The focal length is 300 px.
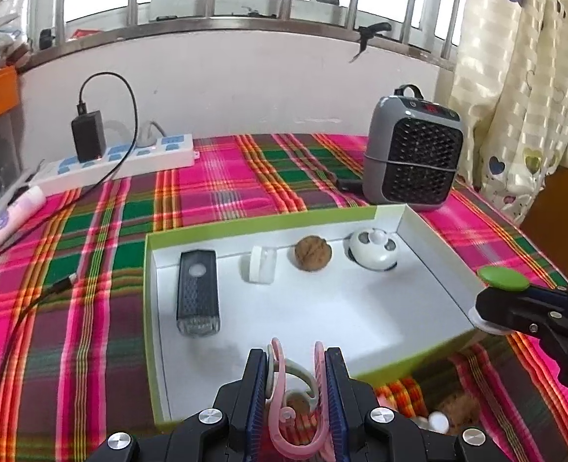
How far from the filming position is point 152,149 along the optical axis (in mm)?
385

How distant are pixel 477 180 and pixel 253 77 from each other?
627 millimetres

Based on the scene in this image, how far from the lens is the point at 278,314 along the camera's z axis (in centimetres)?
20.7

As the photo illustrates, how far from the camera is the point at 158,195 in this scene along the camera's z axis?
1.086 feet

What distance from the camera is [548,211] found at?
760 millimetres

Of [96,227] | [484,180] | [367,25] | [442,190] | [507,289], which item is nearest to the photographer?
[507,289]

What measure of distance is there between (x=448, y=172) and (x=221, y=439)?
34.7cm

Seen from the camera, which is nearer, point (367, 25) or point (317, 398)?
point (317, 398)

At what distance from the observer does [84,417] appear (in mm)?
127

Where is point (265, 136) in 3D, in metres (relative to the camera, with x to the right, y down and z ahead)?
(-0.034, -0.167, 0.518)

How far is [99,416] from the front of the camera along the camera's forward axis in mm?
130

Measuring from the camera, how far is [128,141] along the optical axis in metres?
0.508

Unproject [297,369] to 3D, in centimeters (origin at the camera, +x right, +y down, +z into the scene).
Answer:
(0.5, 5.3, 10.8)

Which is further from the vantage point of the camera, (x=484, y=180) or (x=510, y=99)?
(x=484, y=180)

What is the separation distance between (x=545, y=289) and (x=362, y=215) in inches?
6.87

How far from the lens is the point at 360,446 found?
62 mm

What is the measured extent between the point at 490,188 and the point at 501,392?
70.5cm

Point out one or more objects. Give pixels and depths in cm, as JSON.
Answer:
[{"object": "grey heater", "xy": [413, 162], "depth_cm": 30.4}, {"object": "power strip", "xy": [117, 162], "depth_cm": 35.8}, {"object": "white cap", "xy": [437, 421], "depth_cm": 11.9}, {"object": "walnut", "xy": [313, 253], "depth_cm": 23.2}, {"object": "round white toy", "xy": [373, 250], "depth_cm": 25.0}, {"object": "green-rimmed white box", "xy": [149, 320], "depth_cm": 16.1}]
